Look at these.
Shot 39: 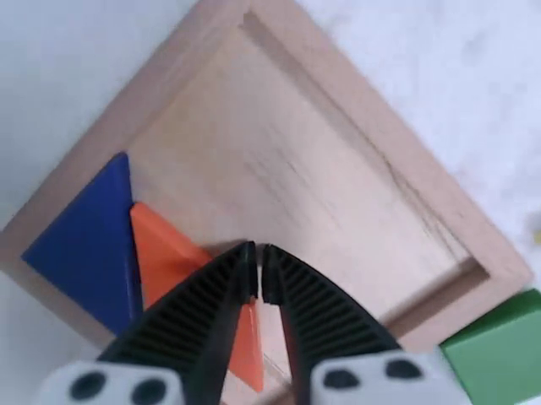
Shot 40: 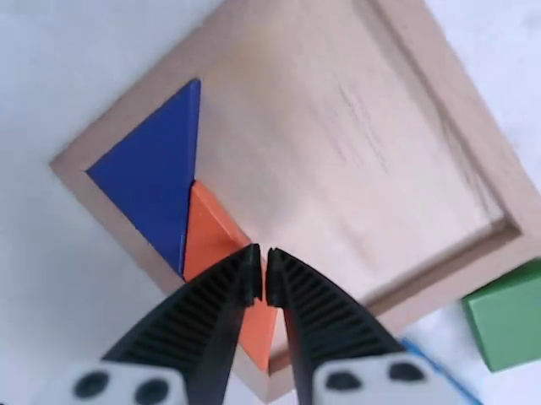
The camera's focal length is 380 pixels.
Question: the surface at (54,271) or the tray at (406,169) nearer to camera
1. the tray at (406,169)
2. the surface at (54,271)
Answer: 1.

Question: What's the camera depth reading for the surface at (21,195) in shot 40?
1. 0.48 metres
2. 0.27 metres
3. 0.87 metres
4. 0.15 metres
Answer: 4.

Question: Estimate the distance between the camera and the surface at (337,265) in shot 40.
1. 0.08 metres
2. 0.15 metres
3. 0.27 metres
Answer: 2.

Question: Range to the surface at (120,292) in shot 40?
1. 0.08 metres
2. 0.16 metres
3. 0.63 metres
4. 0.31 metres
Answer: 2.

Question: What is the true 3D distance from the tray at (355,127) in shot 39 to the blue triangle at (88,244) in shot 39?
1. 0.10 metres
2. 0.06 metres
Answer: 1.

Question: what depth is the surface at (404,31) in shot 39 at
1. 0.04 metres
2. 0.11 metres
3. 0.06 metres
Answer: 2.

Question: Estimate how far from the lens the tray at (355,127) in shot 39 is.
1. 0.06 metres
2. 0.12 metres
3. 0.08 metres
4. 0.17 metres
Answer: 2.

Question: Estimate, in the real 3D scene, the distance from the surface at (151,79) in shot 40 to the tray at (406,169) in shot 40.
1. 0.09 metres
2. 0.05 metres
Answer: 1.

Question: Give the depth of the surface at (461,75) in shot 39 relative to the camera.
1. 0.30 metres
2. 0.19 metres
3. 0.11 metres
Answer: 3.

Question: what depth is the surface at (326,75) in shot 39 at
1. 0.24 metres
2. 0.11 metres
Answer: 2.

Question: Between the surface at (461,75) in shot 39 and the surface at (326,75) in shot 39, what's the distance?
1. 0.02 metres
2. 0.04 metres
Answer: 2.

